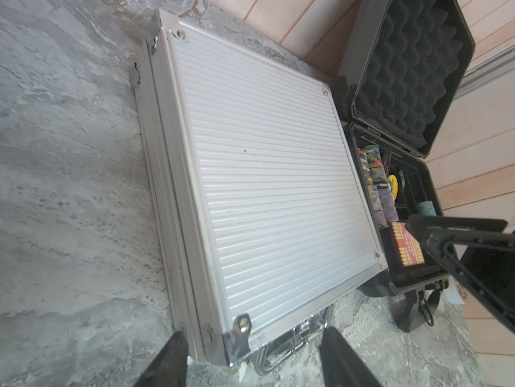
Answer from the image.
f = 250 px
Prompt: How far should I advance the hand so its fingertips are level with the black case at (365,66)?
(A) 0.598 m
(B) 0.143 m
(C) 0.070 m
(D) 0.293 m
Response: D

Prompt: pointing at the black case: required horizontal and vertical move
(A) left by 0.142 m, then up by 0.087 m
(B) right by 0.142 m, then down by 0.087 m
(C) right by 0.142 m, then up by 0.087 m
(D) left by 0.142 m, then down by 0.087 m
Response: C

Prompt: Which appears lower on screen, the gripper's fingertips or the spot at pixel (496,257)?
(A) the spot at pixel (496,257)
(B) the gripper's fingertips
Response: B

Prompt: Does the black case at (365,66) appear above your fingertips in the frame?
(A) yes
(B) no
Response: A

